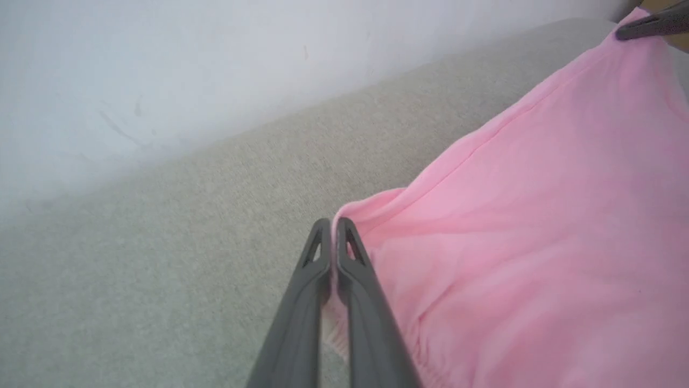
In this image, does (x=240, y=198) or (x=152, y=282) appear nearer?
(x=152, y=282)

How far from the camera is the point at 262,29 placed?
0.33 m

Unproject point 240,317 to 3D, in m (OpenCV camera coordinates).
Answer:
(-0.059, 0.076, 0.154)

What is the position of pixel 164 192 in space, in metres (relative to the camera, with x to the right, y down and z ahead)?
(-0.146, 0.004, 0.218)

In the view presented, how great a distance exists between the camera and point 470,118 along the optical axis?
26.1cm

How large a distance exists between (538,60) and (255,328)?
1.456 ft

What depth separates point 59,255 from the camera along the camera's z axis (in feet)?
0.61

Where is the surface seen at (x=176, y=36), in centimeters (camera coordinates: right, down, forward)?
(-18.5, -16.9, 29.2)

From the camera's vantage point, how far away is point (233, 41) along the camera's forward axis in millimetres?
323

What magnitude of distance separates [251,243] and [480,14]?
55.0 centimetres

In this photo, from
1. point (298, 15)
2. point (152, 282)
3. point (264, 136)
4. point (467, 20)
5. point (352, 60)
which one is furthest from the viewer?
point (467, 20)

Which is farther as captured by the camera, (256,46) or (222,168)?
(256,46)

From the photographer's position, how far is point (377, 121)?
10.36 inches

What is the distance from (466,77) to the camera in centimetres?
31.4

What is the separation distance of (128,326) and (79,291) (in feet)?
0.17

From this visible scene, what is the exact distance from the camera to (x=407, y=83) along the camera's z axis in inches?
12.21

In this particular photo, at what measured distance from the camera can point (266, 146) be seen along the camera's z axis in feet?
0.81

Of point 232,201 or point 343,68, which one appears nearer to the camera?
point 232,201

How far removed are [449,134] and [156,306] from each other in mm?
260

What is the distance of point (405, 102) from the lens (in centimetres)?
28.3

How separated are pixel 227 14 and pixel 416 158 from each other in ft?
0.89

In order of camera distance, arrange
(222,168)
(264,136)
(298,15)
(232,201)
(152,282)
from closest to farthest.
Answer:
(152,282) < (232,201) < (222,168) < (264,136) < (298,15)

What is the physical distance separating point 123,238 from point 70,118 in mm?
229
